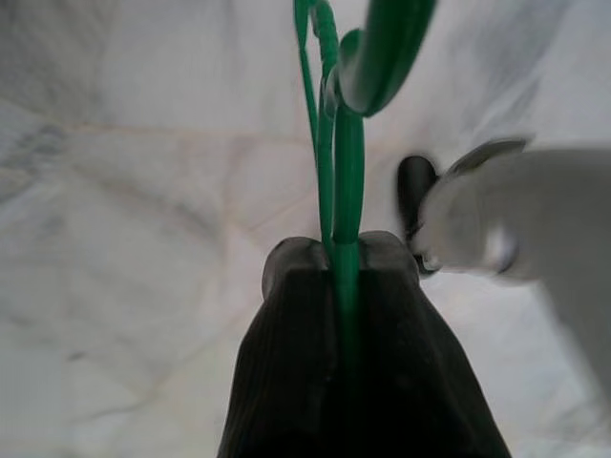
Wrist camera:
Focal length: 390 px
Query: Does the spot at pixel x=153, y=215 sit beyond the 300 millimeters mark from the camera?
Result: yes
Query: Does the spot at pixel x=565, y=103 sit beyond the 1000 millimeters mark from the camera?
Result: no
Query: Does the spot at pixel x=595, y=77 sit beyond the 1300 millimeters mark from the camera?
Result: no
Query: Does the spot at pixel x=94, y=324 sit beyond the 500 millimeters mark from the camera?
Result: yes
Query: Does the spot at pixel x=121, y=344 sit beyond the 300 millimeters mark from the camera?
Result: yes
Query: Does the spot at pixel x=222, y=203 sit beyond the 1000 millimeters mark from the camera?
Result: no
